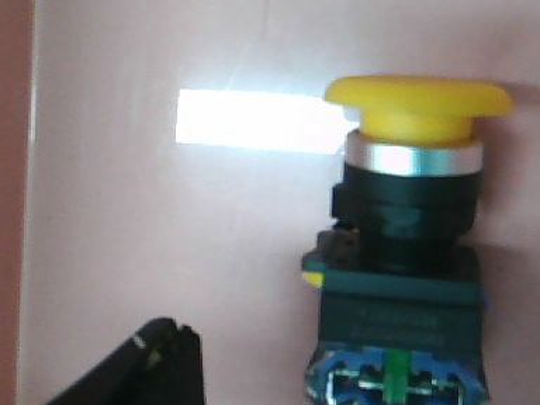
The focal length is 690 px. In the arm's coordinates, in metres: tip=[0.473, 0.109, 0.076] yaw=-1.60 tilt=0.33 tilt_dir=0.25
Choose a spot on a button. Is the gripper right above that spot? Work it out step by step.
Button: at (402, 276)
Where the gripper would land: (393, 333)
Offset right in the picture ≈ 0.002 m
Offset up in the picture ≈ 0.011 m
Picture right, in the arm's axes = (cos(yaw), sin(yaw)) = (cos(-1.60), sin(-1.60)) = (-0.029, -1.000)
Picture up, in the arm's axes = (-sin(yaw), cos(yaw)) = (1.000, -0.029)
Move = offset right × picture right + offset up × picture up = 0.002 × (-0.029, -1.000) + 0.011 × (1.000, -0.029) = (0.011, -0.002) m
Target = tip + move = (0.473, 0.109) + (0.011, -0.002) = (0.484, 0.107) m
Length of the move = √(0.011² + (-0.002)²) = 0.011 m
Lined up (within 0.02 m)? 0.011 < 0.02, so yes
